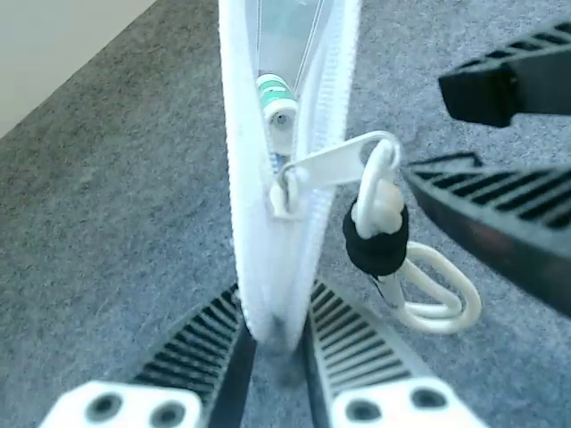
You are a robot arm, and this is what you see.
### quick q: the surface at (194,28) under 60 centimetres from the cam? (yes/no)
yes

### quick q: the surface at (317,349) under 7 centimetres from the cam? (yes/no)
no

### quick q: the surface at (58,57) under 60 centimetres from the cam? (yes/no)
yes

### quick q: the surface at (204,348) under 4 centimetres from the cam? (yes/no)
no

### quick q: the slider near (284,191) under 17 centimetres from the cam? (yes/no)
yes

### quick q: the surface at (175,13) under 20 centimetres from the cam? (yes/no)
no

